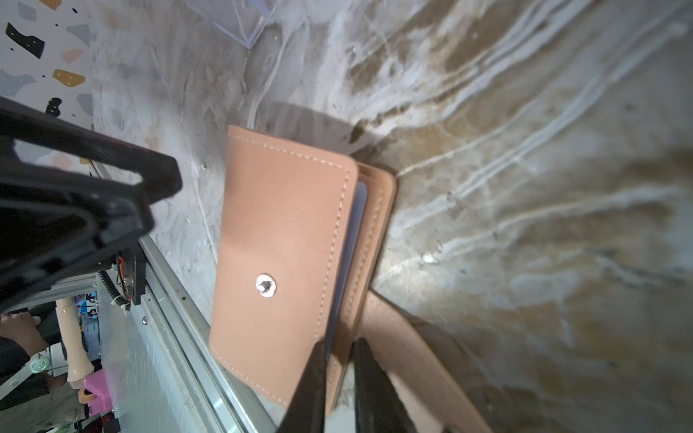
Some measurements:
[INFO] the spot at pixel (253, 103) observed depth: 5.1 inches
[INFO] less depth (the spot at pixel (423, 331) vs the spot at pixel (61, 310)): the spot at pixel (423, 331)
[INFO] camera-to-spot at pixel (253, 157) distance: 3.8 inches
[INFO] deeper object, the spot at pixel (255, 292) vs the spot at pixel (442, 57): the spot at pixel (255, 292)
